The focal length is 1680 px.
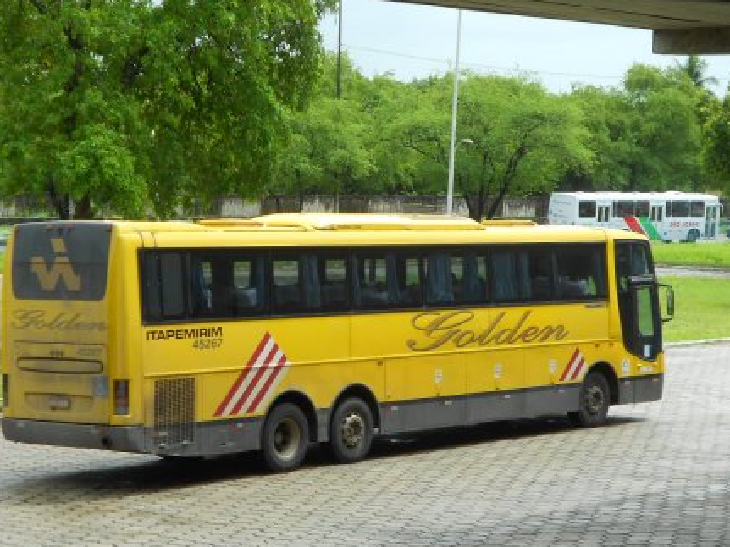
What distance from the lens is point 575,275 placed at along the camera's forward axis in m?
23.4

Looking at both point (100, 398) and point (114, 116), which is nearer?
point (100, 398)

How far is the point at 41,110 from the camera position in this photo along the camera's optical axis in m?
30.3

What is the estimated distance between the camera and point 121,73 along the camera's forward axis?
3118cm

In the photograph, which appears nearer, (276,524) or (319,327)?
(276,524)

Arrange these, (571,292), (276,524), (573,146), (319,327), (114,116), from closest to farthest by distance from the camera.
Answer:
(276,524), (319,327), (571,292), (114,116), (573,146)

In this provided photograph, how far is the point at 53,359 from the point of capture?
694 inches

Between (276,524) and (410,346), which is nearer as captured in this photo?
(276,524)

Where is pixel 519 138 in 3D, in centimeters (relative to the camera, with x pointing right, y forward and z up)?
(725, 7957, 637)

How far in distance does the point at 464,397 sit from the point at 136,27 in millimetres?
12018

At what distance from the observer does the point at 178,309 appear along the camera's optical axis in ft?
58.7

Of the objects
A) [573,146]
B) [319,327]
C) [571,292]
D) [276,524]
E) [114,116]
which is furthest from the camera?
[573,146]

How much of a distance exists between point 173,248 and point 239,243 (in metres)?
1.05

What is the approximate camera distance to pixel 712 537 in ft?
48.9

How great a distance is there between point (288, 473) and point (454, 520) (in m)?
3.63

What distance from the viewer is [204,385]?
18.0 m

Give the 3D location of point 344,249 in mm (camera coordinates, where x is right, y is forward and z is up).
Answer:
(-244, 20236, 284)

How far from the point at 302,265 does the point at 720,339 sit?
19985 mm

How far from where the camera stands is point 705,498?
56.8 ft

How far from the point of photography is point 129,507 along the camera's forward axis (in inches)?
645

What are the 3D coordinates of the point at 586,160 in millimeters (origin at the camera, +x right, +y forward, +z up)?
(10501, 80013, 5366)

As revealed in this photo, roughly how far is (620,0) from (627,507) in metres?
4.96

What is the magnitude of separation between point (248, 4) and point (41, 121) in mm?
4490
